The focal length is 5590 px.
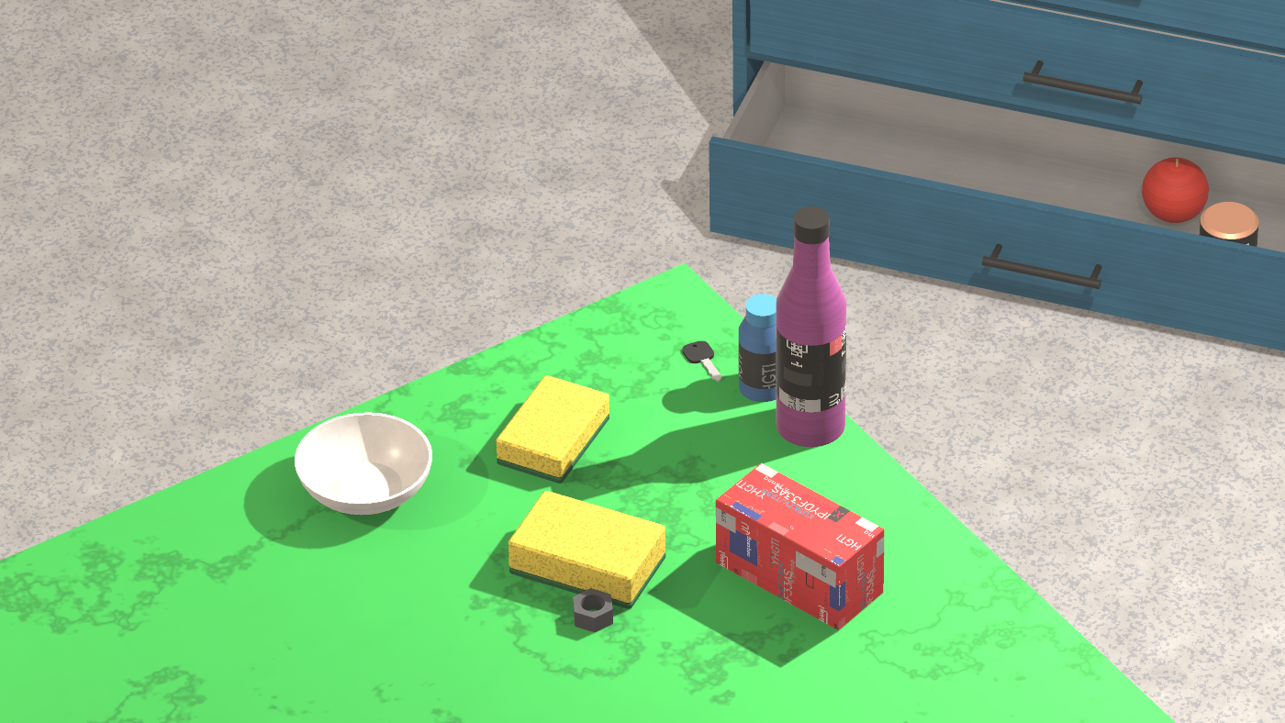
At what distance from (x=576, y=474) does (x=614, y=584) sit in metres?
0.172

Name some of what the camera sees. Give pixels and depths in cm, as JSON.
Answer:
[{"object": "sponge", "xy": [553, 428], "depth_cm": 481.4}, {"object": "key", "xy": [701, 356], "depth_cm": 492.5}]

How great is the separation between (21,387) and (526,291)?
1.947 ft

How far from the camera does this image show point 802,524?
4.650m

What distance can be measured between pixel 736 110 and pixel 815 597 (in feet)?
6.598

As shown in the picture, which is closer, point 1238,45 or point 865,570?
point 865,570

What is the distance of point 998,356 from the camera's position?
636.7 centimetres

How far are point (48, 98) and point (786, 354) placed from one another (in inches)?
85.68

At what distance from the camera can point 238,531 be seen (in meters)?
4.764

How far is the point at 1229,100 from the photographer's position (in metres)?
6.332

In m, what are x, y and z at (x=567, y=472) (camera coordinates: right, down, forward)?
(-0.064, 0.096, 4.809)

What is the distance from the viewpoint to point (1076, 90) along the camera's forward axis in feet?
20.839

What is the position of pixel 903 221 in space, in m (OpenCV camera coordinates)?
(0.299, -0.160, 6.408)

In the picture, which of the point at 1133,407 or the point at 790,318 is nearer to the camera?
the point at 790,318

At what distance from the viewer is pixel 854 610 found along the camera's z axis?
183.61 inches

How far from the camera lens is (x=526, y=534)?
15.423 feet

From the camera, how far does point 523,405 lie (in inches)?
190.47
